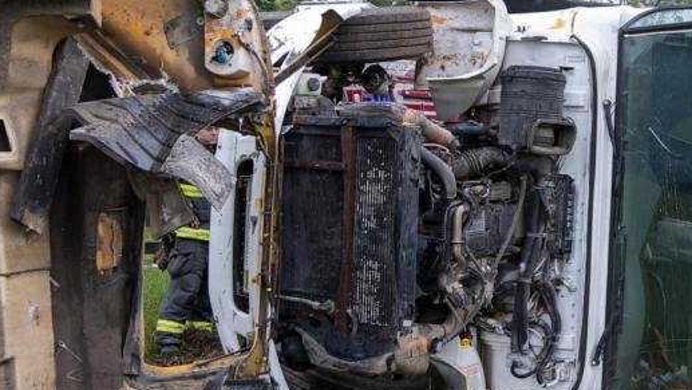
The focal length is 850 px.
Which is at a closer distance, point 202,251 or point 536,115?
point 536,115

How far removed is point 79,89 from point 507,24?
5.78 ft

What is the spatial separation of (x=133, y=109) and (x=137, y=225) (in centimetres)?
50

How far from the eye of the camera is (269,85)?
2.80 meters

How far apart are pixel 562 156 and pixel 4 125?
2.09 metres

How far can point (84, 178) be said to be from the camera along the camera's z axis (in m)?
2.56

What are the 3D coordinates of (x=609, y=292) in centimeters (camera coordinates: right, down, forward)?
(106, 39, 332)

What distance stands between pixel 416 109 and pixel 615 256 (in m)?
1.01

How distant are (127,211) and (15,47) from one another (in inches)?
22.4

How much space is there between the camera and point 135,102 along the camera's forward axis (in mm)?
2350

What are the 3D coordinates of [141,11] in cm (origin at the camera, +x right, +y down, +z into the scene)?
(-59, -53, 257)

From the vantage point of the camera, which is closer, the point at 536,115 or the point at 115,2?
the point at 115,2

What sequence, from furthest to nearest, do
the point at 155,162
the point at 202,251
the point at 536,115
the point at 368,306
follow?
1. the point at 202,251
2. the point at 536,115
3. the point at 368,306
4. the point at 155,162

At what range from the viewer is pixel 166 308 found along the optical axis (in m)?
5.89

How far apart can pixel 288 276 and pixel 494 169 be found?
98 centimetres

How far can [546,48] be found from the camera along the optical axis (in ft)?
11.3

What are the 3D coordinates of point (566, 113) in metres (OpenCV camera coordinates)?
(0.91, -0.34, 3.44)

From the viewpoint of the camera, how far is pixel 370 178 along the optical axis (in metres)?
2.79

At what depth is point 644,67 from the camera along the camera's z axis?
130 inches

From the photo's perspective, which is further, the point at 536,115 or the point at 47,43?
the point at 536,115

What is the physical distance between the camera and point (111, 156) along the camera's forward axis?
218 centimetres

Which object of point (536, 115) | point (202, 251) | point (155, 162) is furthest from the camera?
point (202, 251)

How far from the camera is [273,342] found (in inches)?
118
